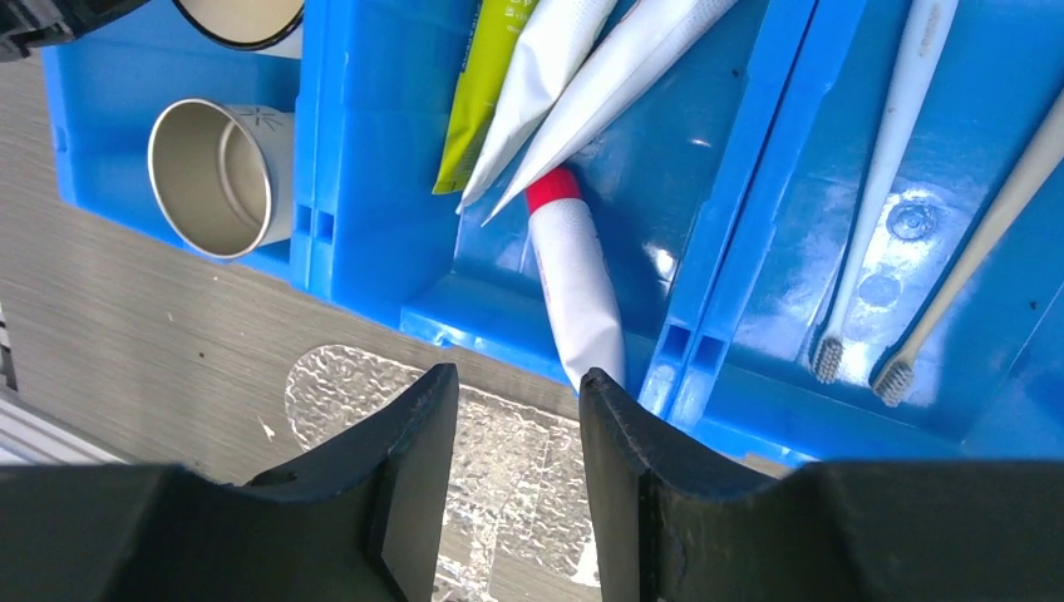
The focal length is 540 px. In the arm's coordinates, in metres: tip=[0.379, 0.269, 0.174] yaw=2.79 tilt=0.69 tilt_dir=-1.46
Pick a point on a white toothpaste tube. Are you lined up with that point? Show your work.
White toothpaste tube: at (574, 276)
Where the gripper would land, going straight down: (595, 293)
Error right in the picture ≈ -0.011 m
Error up in the picture ≈ 0.006 m
Picture right, in the arm's axes = (cos(yaw), sin(yaw)) = (cos(2.79), sin(2.79)) = (-0.939, 0.344)
Picture up, in the arm's axes = (-sin(yaw), cos(yaw)) = (-0.344, -0.939)
Move = error right × picture right + error up × picture up = -0.011 × (-0.939, 0.344) + 0.006 × (-0.344, -0.939) = (0.008, -0.009) m
Goal = tip + move = (0.379, 0.269) + (0.008, -0.009) = (0.387, 0.260) m
Length of the move = √(0.008² + (-0.009)²) = 0.012 m
Lined up (within 0.02 m)? 0.012 < 0.02, so yes
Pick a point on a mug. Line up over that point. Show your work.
Mug: at (220, 144)
Where the gripper would land, going straight down: (595, 293)
Error right in the picture ≈ -0.215 m
Error up in the picture ≈ 0.066 m
Picture right, in the arm's axes = (cos(yaw), sin(yaw)) = (cos(2.79), sin(2.79)) = (-0.939, 0.344)
Picture up, in the arm's axes = (-sin(yaw), cos(yaw)) = (-0.344, -0.939)
Move = error right × picture right + error up × picture up = -0.215 × (-0.939, 0.344) + 0.066 × (-0.344, -0.939) = (0.179, -0.136) m
Goal = tip + move = (0.379, 0.269) + (0.179, -0.136) = (0.558, 0.133) m
Length of the move = √(0.179² + (-0.136)²) = 0.225 m
Lined up already (within 0.02 m)? 0.225 ≥ 0.02, so no
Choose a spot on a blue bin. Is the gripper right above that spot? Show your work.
Blue bin: at (752, 404)
Where the gripper would land, going straight down: (595, 293)
Error right in the picture ≈ 0.072 m
Error up in the picture ≈ -0.056 m
Picture right, in the arm's axes = (cos(yaw), sin(yaw)) = (cos(2.79), sin(2.79)) = (-0.939, 0.344)
Picture up, in the arm's axes = (-sin(yaw), cos(yaw)) = (-0.344, -0.939)
Move = error right × picture right + error up × picture up = 0.072 × (-0.939, 0.344) + (-0.056) × (-0.344, -0.939) = (-0.048, 0.077) m
Goal = tip + move = (0.379, 0.269) + (-0.048, 0.077) = (0.331, 0.346) m
Length of the move = √((-0.048)² + 0.077²) = 0.091 m
Lined up (within 0.02 m)? 0.091 ≥ 0.02, so no
